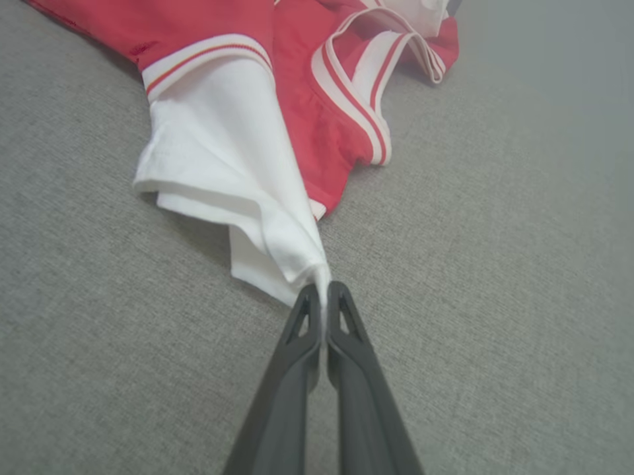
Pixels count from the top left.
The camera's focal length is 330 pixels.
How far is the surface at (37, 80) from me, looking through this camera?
16.2 cm.
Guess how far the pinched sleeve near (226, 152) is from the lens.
13.0 cm.
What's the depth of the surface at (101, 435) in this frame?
10.0 cm.
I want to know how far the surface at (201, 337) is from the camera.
11.9 cm.
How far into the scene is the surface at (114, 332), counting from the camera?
11.5 cm.
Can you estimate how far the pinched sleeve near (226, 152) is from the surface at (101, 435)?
10.8 cm.
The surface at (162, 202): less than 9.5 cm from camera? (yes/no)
No.
